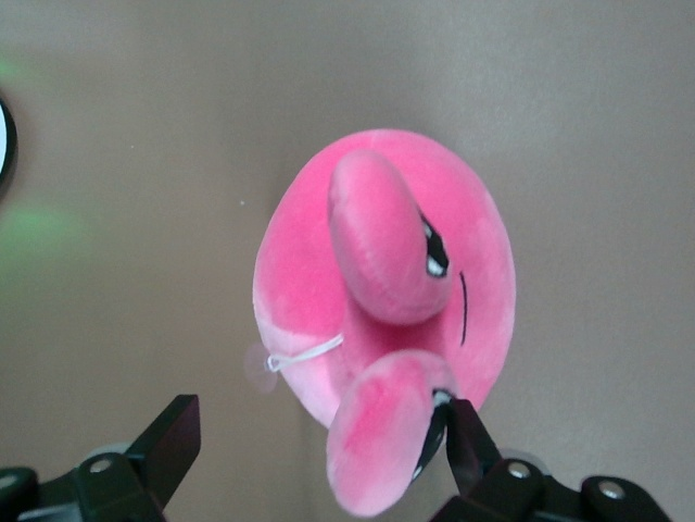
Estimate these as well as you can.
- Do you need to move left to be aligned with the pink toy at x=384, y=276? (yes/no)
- No.
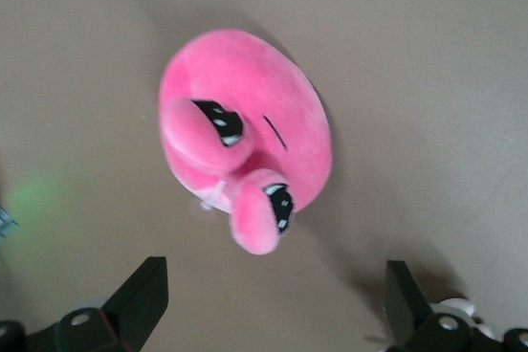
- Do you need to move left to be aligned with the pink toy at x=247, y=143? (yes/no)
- Yes.
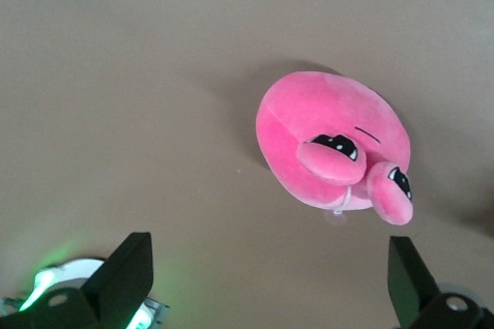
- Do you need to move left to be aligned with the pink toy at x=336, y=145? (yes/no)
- No.
